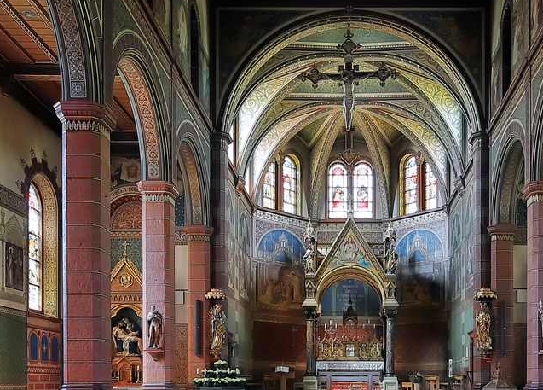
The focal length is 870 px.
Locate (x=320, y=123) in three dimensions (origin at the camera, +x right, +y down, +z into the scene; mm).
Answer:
(2161, -3075, 37610)

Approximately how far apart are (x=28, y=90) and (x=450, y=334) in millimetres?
18507

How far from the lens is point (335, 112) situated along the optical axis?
120 ft

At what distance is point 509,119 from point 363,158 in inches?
670

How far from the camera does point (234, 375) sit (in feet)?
72.7

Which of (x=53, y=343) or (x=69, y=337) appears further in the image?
(x=53, y=343)

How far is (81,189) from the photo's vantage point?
539 inches

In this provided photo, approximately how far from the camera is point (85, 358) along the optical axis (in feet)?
44.2

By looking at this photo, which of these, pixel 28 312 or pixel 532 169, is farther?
pixel 28 312

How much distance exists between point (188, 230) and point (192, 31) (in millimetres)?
5541

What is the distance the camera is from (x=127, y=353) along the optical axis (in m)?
28.2

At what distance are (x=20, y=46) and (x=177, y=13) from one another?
12.9 ft

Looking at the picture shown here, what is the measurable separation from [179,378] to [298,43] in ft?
37.9

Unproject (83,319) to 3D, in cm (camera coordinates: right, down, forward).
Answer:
(-284, 190, 1354)

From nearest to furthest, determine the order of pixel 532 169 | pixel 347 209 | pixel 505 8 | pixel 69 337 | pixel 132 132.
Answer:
pixel 69 337 < pixel 532 169 < pixel 505 8 < pixel 132 132 < pixel 347 209

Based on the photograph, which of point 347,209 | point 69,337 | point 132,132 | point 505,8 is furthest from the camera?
point 347,209

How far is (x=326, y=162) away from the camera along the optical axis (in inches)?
1504

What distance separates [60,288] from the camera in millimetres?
26101

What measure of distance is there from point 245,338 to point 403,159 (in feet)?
35.6

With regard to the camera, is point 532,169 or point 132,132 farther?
point 132,132

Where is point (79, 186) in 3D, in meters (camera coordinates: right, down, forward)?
(-2.91, -0.12, 13.69)

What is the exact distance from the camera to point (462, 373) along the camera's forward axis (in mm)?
27899

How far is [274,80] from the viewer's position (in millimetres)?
30548
